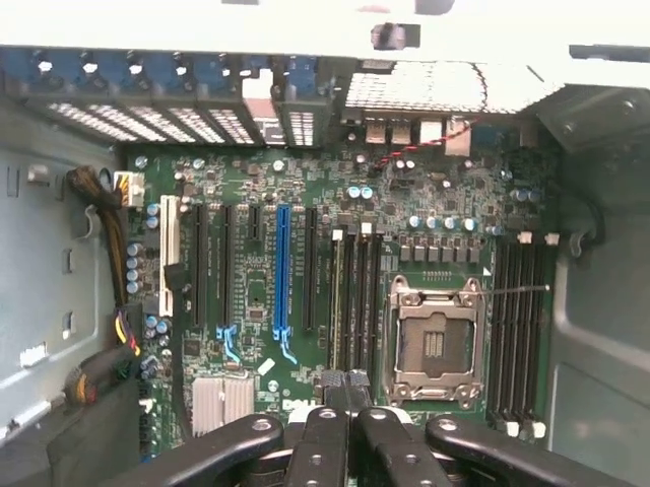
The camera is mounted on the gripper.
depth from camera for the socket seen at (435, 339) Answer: 30.4 centimetres
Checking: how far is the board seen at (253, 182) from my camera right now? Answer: 29.7 centimetres
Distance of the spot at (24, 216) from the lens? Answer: 20.0 centimetres
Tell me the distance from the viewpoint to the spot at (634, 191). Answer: 23.7 centimetres
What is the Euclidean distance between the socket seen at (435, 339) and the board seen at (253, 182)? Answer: 18.1 centimetres
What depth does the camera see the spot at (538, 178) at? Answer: 30.3 centimetres
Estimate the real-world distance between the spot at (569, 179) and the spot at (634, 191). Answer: 6.1 centimetres
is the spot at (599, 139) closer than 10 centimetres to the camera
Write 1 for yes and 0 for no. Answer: 0
